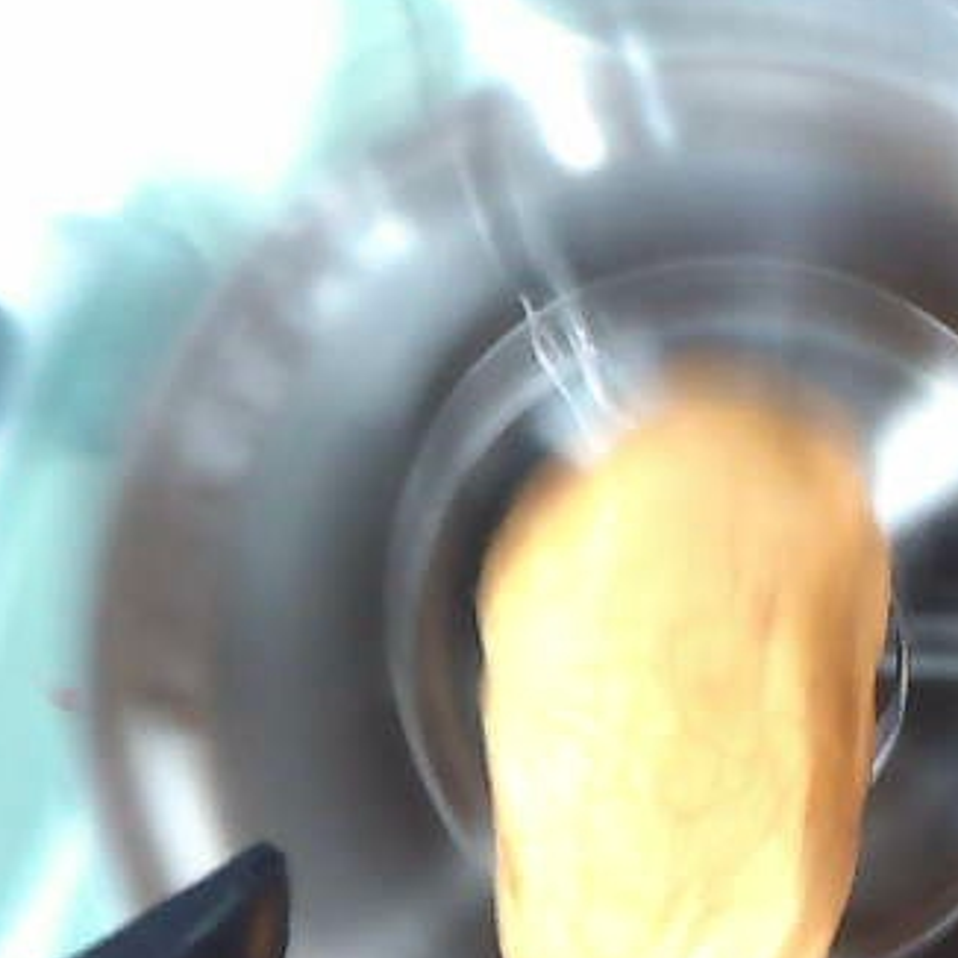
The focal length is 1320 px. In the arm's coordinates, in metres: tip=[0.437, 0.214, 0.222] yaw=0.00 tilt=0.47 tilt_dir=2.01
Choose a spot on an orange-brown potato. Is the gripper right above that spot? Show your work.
Orange-brown potato: at (677, 706)
Spot straight below the gripper: (745, 820)
Gap right in the image ≈ -0.009 m
Gap up in the image ≈ 0.014 m
Image right, in the arm's axes = (cos(yaw), sin(yaw)) = (cos(0.00), sin(0.00)) = (1.000, 0.000)
Image up, in the arm's axes = (-sin(yaw), cos(yaw)) = (0.000, 1.000)
Move = gap right * image right + gap up * image up = -0.009 * (1.000, 0.000) + 0.014 * (0.000, 1.000) = (-0.009, 0.014) m
Target = tip + move = (0.437, 0.214) + (-0.009, 0.014) = (0.428, 0.228) m
Distance to move = sqrt((-0.009)^2 + 0.014^2) = 0.017 m
Lined up (within 0.02 m)? 0.017 < 0.02, so yes
